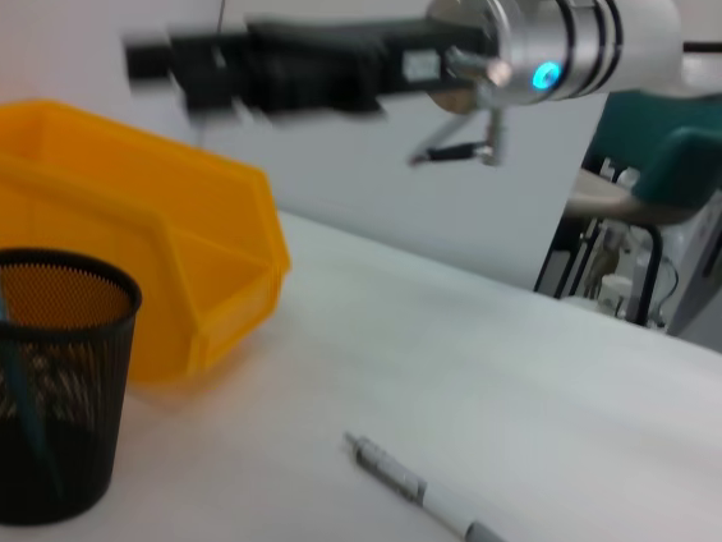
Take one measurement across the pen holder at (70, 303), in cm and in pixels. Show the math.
Real size ≈ 12.7 cm
Opposite edges: (39, 523), (45, 251)
Size in the image = √((45 − 39)² + (523 − 251)²) = 272 px
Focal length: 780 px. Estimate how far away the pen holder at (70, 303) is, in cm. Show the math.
Distance = focal length × real size / size in the image = 780 × 12.7 / 272 = 36.4 cm
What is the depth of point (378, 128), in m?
0.82
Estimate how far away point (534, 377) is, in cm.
62.2
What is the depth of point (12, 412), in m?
0.33
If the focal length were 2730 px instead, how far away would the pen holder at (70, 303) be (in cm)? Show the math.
Distance = focal length × real size / size in the image = 2730 × 12.7 / 272 = 127.5 cm
